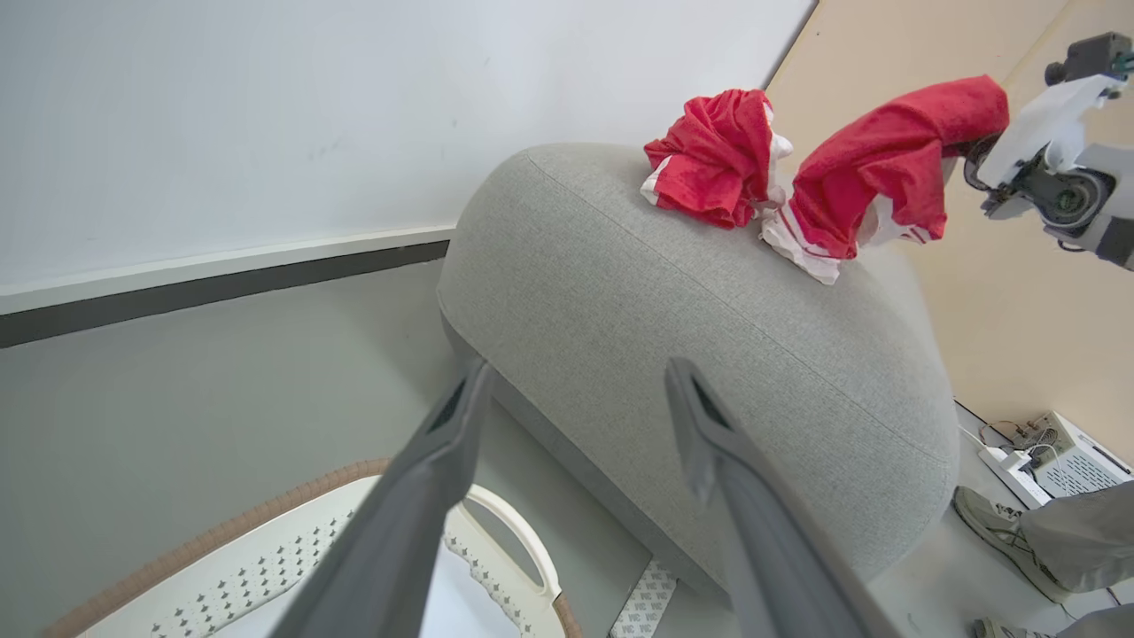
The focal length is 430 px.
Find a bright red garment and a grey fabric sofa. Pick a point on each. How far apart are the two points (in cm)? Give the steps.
Bright red garment: at (886, 169), depth ~ 34.7 cm
Grey fabric sofa: at (710, 336), depth ~ 37.7 cm
Gap across the image ~ 19.5 cm
Depth gap = 37.7 - 34.7 = 3.0 cm
Total distance = sqrt(gap across the image**2 + depth gap**2) = sqrt(19.5**2 + 3.0**2) = 19.7 cm
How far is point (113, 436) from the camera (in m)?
0.386
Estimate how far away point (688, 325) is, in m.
0.383
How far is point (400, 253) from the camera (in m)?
0.731
